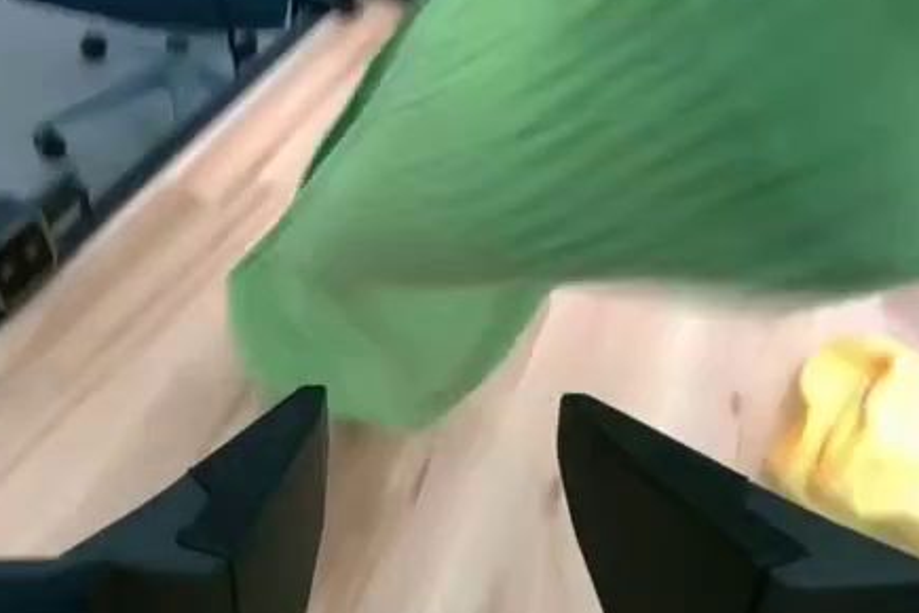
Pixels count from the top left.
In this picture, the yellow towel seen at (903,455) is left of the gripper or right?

right

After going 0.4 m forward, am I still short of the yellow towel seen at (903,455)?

Nope.

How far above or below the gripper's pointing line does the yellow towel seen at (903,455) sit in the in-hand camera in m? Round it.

down 0.16

